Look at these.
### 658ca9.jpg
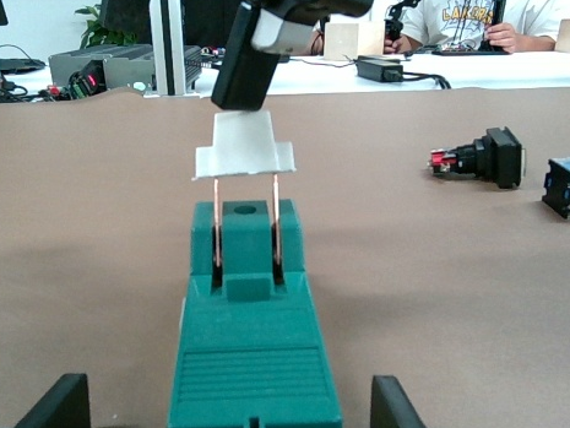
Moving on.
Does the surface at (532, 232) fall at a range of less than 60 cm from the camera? Yes
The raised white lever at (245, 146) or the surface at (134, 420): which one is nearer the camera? surface at (134, 420)
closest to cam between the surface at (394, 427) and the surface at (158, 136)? surface at (394, 427)
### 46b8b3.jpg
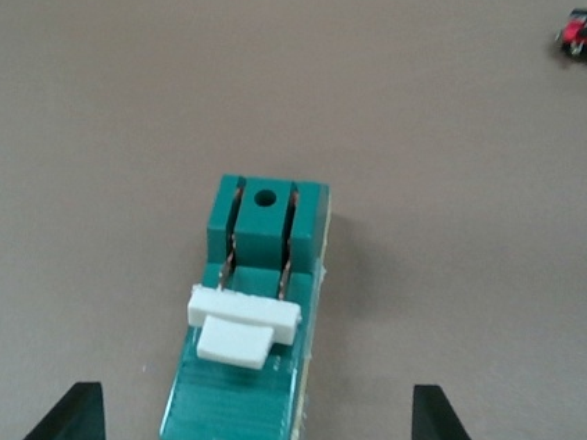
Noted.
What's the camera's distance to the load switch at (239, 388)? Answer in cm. 18.4
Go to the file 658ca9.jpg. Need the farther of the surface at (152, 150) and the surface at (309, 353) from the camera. surface at (152, 150)
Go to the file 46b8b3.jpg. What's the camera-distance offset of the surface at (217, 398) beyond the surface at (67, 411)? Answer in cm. 4.9
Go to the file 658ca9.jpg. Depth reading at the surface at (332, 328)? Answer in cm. 19.7
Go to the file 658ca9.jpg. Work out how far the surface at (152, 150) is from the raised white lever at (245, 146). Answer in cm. 26.2
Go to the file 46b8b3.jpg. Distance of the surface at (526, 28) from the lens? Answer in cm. 34.5
